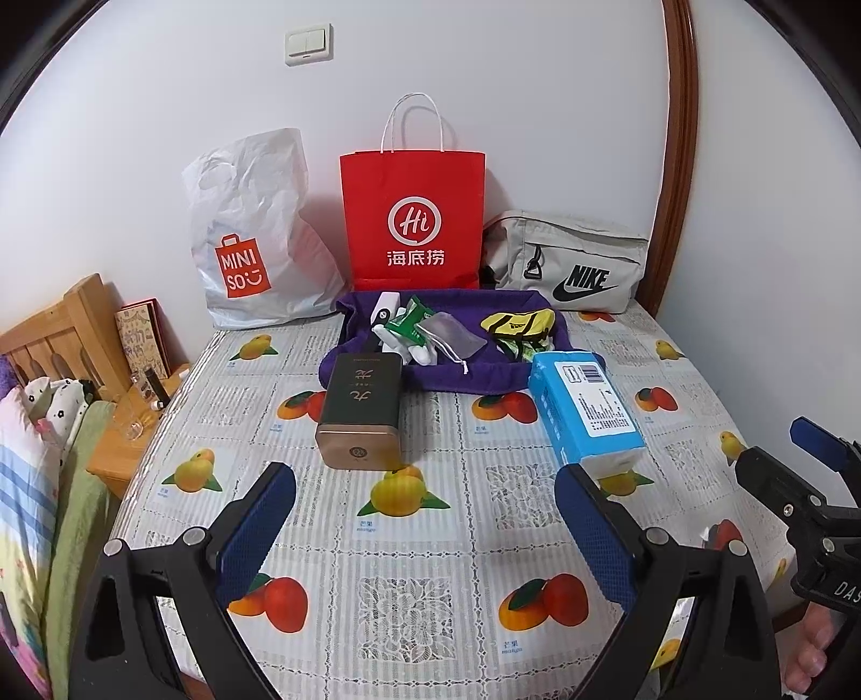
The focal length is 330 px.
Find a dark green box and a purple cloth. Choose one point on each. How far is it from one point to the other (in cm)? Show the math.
Dark green box: at (360, 408), depth: about 31.6 cm
Purple cloth: at (483, 379), depth: about 40.6 cm
Difference in the image plane: about 13.7 cm
Depth difference = 40.6 - 31.6 = 9.0 cm
Distance = sqrt(difference in the image plane^2 + depth difference^2) = sqrt(13.7^2 + 9.0^2) = 16.4 cm
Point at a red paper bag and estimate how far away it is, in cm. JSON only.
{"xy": [414, 216], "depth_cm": 48.9}
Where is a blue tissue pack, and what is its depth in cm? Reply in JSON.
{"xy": [584, 408], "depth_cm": 32.2}
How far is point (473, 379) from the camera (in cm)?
40.5
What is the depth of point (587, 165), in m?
0.540
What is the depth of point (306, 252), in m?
0.470
